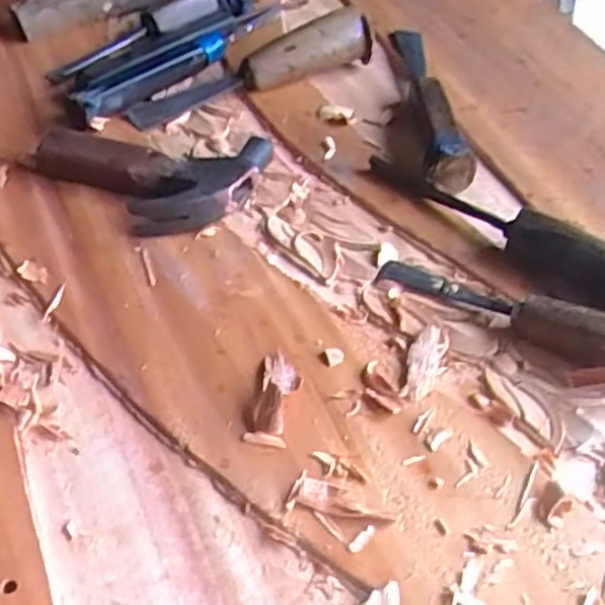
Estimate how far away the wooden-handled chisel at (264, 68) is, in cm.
53.8
